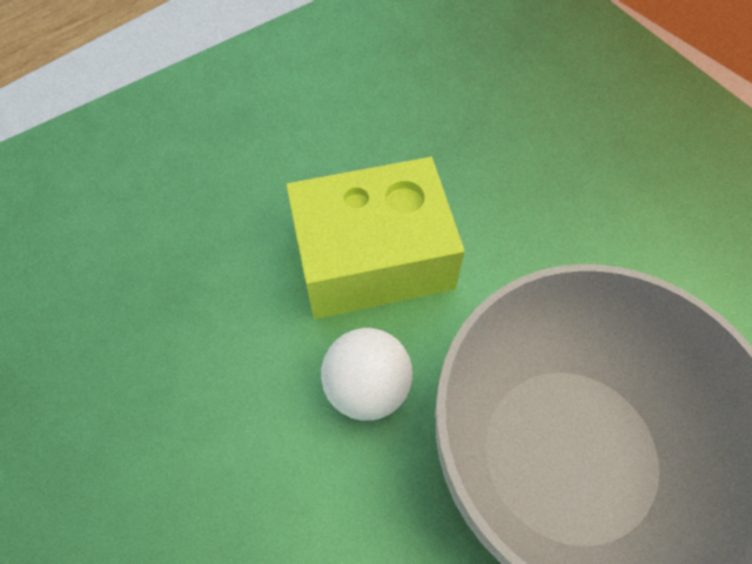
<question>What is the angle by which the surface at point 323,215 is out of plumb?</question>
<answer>90°</answer>
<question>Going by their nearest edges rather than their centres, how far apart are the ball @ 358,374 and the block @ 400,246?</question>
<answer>2.5 cm</answer>
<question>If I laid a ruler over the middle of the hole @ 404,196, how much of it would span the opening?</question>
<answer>2.3 cm</answer>
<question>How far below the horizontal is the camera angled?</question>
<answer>62°</answer>
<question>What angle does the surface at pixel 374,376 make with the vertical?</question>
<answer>65°</answer>
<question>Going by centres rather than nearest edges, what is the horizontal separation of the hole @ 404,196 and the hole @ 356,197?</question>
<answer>2.8 cm</answer>
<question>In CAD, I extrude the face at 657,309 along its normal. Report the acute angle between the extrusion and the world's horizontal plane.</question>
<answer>6°</answer>
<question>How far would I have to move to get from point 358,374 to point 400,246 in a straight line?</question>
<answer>7.7 cm</answer>
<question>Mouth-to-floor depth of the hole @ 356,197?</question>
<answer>0.7 cm</answer>
